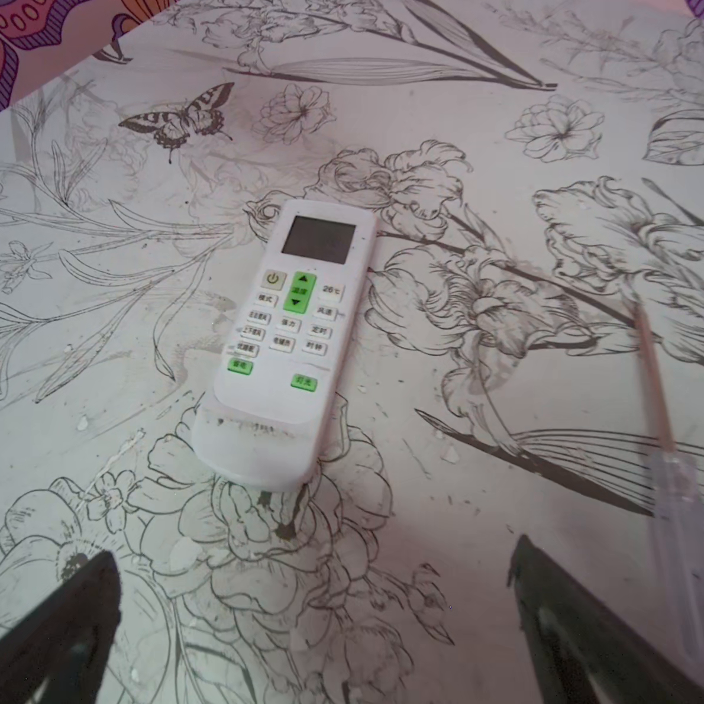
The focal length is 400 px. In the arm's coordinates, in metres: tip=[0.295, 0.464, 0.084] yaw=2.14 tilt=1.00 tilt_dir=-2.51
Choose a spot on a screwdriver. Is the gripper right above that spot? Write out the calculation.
Screwdriver: at (682, 530)
Where the gripper would land: (329, 583)
Gap right in the picture ≈ 0.138 m
Gap up in the picture ≈ 0.015 m
Picture right, in the arm's axes = (cos(yaw), sin(yaw)) = (cos(2.14), sin(2.14)) = (-0.539, 0.842)
Picture up, in the arm's axes = (-sin(yaw), cos(yaw)) = (-0.842, -0.539)
Move = gap right * picture right + gap up * picture up = 0.138 * (-0.539, 0.842) + 0.015 * (-0.842, -0.539) = (-0.087, 0.108) m
Target = tip + move = (0.295, 0.464) + (-0.087, 0.108) = (0.208, 0.572) m
Distance to move = sqrt((-0.087)^2 + 0.108^2) = 0.139 m
Lined up (within 0.02 m)? 0.139 >= 0.02, so no
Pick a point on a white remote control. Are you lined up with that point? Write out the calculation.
White remote control: at (264, 410)
Where the gripper would land: (329, 583)
Gap right in the picture ≈ -0.026 m
Gap up in the picture ≈ 0.062 m
Picture right, in the arm's axes = (cos(yaw), sin(yaw)) = (cos(2.14), sin(2.14)) = (-0.539, 0.842)
Picture up, in the arm's axes = (-sin(yaw), cos(yaw)) = (-0.842, -0.539)
Move = gap right * picture right + gap up * picture up = -0.026 * (-0.539, 0.842) + 0.062 * (-0.842, -0.539) = (-0.038, -0.055) m
Target = tip + move = (0.295, 0.464) + (-0.038, -0.055) = (0.257, 0.409) m
Distance to move = sqrt((-0.038)^2 + (-0.055)^2) = 0.067 m
Lined up (within 0.02 m)? 0.067 >= 0.02, so no
